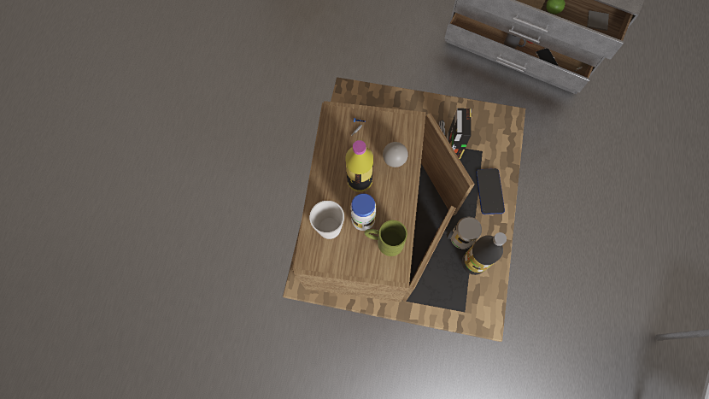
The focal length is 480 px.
[INFO] depth to point column 379, row 148 (metres): 1.32
[INFO] true distance the ball near column 395, row 154 to the phone near column 489, row 191 (metres): 0.46
[INFO] the phone near column 489, row 191 distance from lens (metres): 1.56
